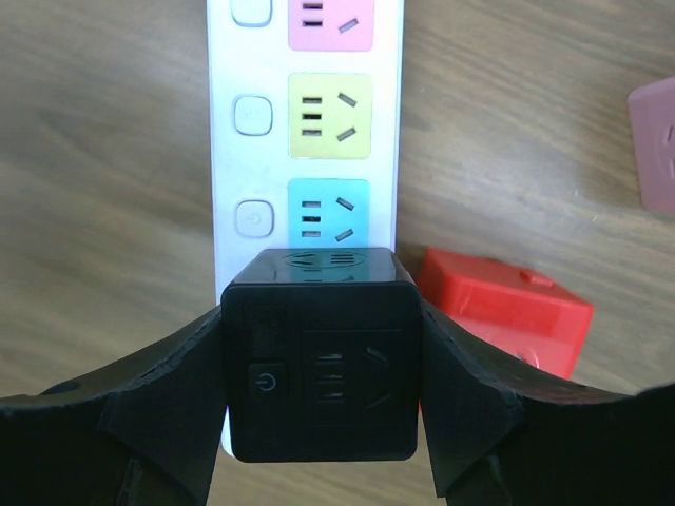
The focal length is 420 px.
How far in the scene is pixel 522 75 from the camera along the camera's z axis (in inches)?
7.63

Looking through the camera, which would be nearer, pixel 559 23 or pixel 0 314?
pixel 559 23

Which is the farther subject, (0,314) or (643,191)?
(0,314)

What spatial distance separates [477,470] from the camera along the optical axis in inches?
2.99

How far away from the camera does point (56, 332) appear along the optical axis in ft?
0.755

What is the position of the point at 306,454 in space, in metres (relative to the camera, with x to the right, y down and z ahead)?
(-0.010, 0.059, 0.122)

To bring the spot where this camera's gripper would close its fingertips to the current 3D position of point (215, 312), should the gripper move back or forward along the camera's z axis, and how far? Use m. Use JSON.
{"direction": "back", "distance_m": 0.019}

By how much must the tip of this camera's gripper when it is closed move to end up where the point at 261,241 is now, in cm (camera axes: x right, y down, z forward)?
(-2.9, -2.5, 3.1)

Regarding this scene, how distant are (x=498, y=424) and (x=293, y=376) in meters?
0.066

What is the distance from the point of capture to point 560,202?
206 mm

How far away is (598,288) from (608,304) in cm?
1.0

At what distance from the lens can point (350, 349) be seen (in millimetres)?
117

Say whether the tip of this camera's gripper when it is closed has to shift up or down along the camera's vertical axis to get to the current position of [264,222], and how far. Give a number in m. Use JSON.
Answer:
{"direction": "up", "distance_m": 0.033}

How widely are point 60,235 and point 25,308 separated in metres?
0.048

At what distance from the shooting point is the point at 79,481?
6.3cm

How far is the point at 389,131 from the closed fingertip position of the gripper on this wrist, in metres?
0.078

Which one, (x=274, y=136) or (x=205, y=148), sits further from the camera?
(x=205, y=148)

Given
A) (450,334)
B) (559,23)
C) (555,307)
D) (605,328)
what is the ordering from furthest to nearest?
(605,328) → (559,23) → (555,307) → (450,334)

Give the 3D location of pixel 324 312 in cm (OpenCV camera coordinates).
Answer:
(-0.4, 1.6, 11.6)

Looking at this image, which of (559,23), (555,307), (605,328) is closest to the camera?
(555,307)

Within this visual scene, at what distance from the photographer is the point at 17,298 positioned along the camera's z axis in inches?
8.92

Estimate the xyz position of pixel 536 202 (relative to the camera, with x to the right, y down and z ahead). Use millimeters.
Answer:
(98, -26, 206)

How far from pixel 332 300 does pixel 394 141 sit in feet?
0.281

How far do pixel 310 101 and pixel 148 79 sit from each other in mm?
90

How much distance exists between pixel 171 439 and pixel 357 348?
0.051 m

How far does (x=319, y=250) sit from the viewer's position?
0.169 meters

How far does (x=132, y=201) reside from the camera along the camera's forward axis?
0.213 metres
